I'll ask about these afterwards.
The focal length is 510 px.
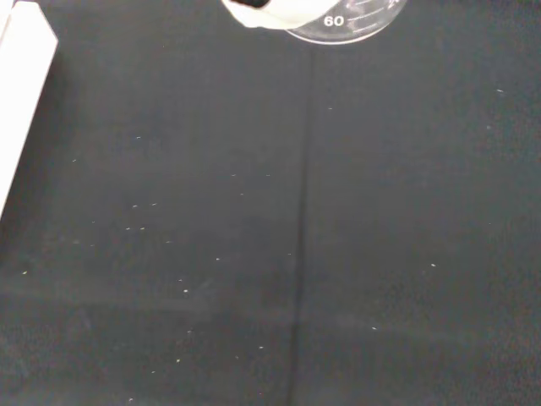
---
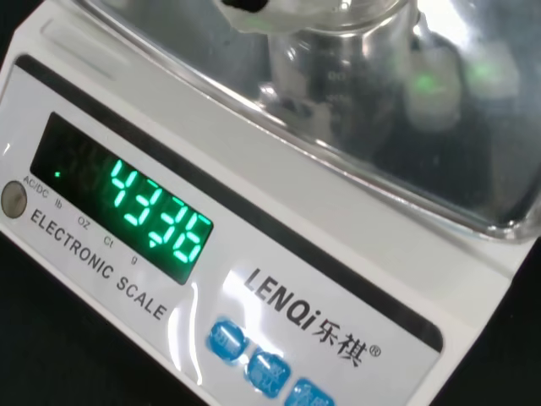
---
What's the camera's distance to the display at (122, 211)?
Approximately 0.181 m.
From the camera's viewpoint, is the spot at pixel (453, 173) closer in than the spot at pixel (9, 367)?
yes
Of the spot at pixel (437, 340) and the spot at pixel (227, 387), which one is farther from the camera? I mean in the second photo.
It would be the spot at pixel (227, 387).
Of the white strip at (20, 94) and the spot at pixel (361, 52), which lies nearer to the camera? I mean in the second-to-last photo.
The white strip at (20, 94) is in front.
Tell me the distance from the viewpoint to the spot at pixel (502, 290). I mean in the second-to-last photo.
Maybe 0.418 m.
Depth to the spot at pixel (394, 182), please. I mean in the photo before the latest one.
Around 0.454 m.
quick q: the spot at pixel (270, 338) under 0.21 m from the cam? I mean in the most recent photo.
yes
